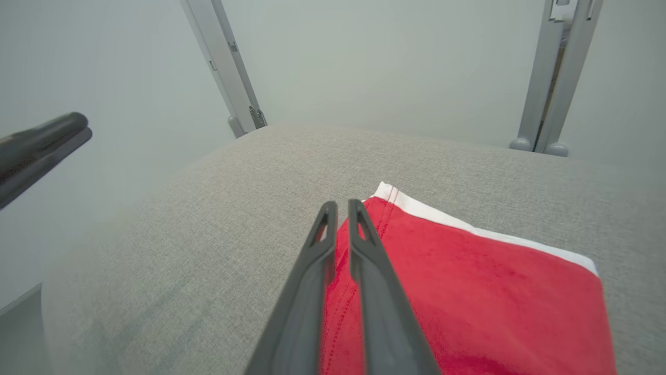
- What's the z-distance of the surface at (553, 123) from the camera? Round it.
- It's about 51 cm away.
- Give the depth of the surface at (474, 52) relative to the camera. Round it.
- Roughly 52 cm.
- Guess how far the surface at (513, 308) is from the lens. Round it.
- That's 13 cm.
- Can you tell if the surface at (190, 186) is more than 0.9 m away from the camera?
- no
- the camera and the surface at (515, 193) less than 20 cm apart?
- no
